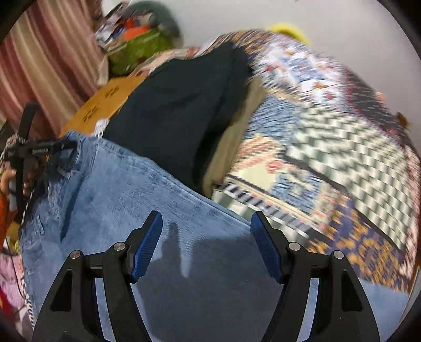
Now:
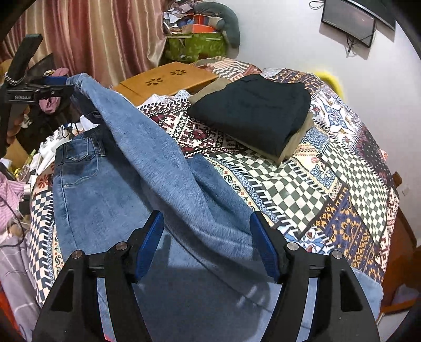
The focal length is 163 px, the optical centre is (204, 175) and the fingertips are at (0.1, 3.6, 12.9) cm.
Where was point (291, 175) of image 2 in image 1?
[236, 208]
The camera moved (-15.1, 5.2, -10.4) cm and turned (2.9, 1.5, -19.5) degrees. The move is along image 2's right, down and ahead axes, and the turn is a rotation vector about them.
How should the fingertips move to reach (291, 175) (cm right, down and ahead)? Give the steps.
Same point in image 1: (236, 208)
Lens distortion: too large to triangulate
Depth by eye ≈ 26.1 cm
Right of the camera ≈ 15.7 cm
Down from the camera ≈ 0.0 cm
From the fingertips = (right, down, depth) - fingertips = (15.7, 0.0, 26.1) - (0.1, 3.6, 12.9) = (15.6, -3.6, 13.2) cm
If I closed now, would that point be between the fingertips? no
